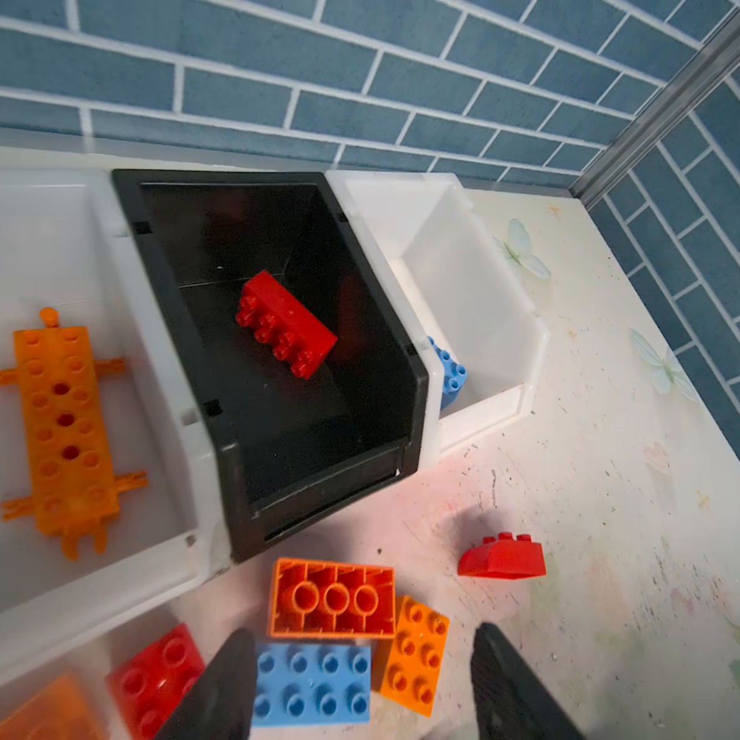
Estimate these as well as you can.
[INFO] required jaw opening for the orange brick @ <407, 658>: 3.8 cm.
[INFO] deeper of the orange brick @ <407, 658> and the small blue lego @ <457, 368>: The small blue lego.
